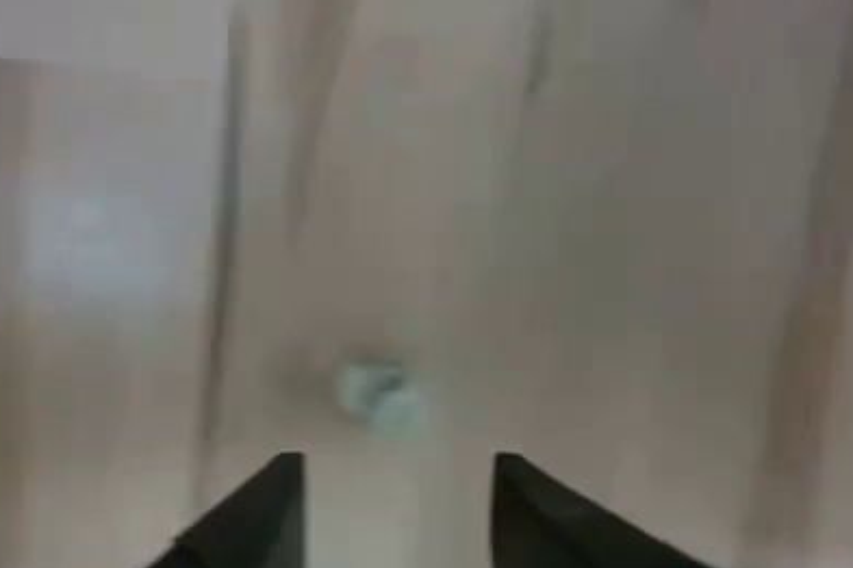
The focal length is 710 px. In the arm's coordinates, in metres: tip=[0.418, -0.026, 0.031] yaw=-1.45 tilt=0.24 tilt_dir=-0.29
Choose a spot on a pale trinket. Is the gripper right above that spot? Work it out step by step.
Pale trinket: pixel (374, 395)
Where the gripper would land: (381, 446)
Error right in the picture ~ -0.002 m
Error up in the picture ~ 0.010 m
Picture right, in the arm's axes = (cos(yaw), sin(yaw)) = (cos(-1.45), sin(-1.45)) = (0.121, -0.993)
Picture up, in the arm's axes = (-sin(yaw), cos(yaw)) = (0.993, 0.121)
Move = error right * picture right + error up * picture up = -0.002 * (0.121, -0.993) + 0.010 * (0.993, 0.121) = (0.010, 0.003) m
New position = tip + move = (0.418, -0.026) + (0.010, 0.003) = (0.428, -0.023) m
Distance to move = sqrt(0.010**2 + 0.003**2) = 0.010 m
Lined up (within 0.02 m)? 0.010 < 0.02, so yes
